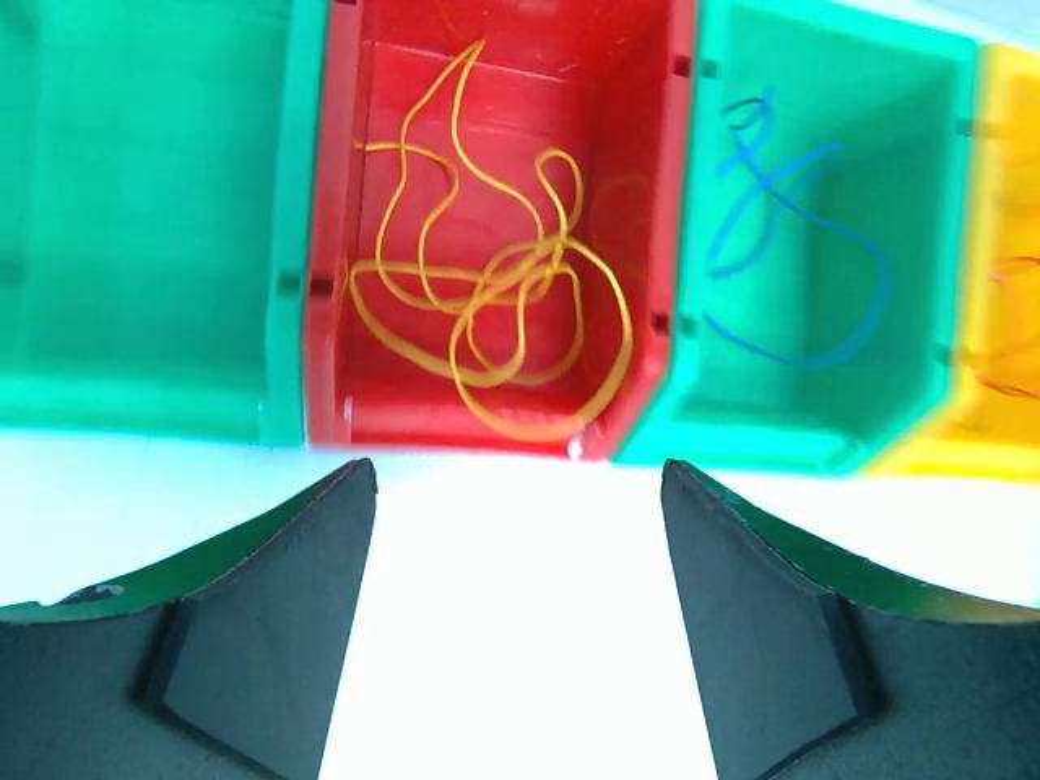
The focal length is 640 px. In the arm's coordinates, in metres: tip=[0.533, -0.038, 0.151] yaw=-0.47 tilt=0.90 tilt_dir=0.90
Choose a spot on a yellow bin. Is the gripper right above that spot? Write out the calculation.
Yellow bin: pixel (983, 434)
Going straight down, the gripper lands at: (456, 440)
Gap right in the picture ≈ 0.258 m
Gap up in the picture ≈ -0.001 m
Picture right, in the arm's axes = (cos(yaw), sin(yaw)) = (cos(-0.47), sin(-0.47)) = (0.892, -0.453)
Picture up, in the arm's axes = (-sin(yaw), cos(yaw)) = (0.453, 0.892)
Move = gap right * picture right + gap up * picture up = 0.258 * (0.892, -0.453) + (-0.001) * (0.453, 0.892) = (0.230, -0.118) m
New position = tip + move = (0.533, -0.038) + (0.230, -0.118) = (0.763, -0.156) m
Length of the move = sqrt(0.230^2 + (-0.118)^2) = 0.259 m
Lined up (within 0.02 m)? 0.259 >= 0.02, so no
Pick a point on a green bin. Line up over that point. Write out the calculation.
Green bin: pixel (868, 88)
Going straight down, the gripper lands at: (456, 440)
Gap right in the picture ≈ 0.170 m
Gap up in the picture ≈ 0.146 m
Picture right, in the arm's axes = (cos(yaw), sin(yaw)) = (cos(-0.47), sin(-0.47)) = (0.892, -0.453)
Picture up, in the arm's axes = (-sin(yaw), cos(yaw)) = (0.453, 0.892)
Move = gap right * picture right + gap up * picture up = 0.170 * (0.892, -0.453) + 0.146 * (0.453, 0.892) = (0.218, 0.053) m
New position = tip + move = (0.533, -0.038) + (0.218, 0.053) = (0.751, 0.015) m
Length of the move = sqrt(0.218^2 + 0.053^2) = 0.224 m
Lined up to begin with (within 0.02 m)? 0.224 >= 0.02, so no
